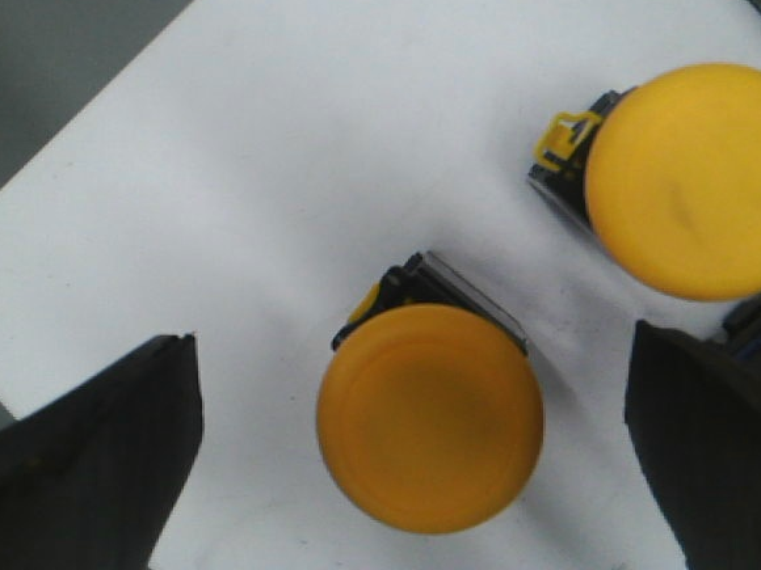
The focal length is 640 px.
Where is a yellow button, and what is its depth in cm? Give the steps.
Location: (431, 419)
Endpoints: (430, 304), (430, 532)
Size in the image = 532 - 304 = 228 px
True size ≈ 3.8 cm
Depth = focal length * true size / size in the image = 640 * 3.8 / 228 = 10.7 cm
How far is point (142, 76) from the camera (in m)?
0.182
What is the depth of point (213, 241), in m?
0.184
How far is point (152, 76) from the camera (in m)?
0.182
